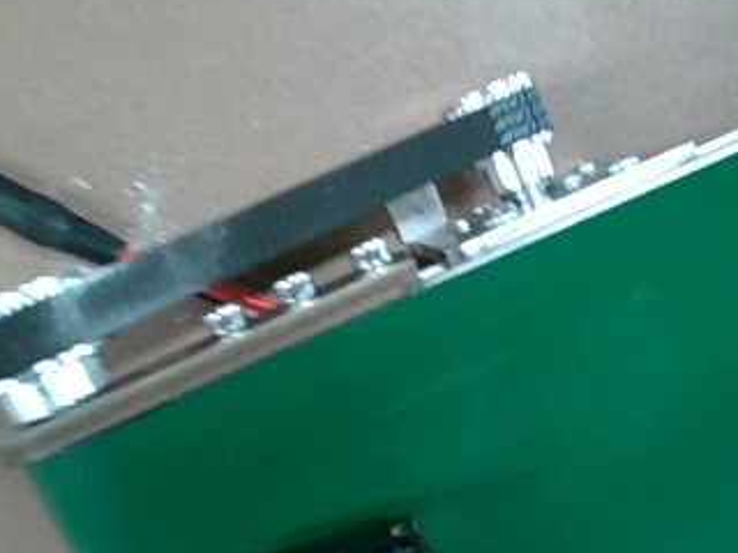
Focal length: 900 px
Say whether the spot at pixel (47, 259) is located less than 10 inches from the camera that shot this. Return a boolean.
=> true
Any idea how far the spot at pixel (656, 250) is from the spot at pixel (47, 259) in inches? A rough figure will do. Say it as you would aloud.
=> six inches
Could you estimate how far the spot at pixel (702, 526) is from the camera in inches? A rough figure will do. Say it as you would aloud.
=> six inches
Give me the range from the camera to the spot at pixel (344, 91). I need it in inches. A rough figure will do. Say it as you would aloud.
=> nine inches
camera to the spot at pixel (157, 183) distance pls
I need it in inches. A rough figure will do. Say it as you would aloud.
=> nine inches
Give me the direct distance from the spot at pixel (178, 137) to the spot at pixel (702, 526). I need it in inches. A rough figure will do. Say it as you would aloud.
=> six inches
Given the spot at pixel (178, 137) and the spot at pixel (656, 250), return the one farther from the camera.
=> the spot at pixel (178, 137)
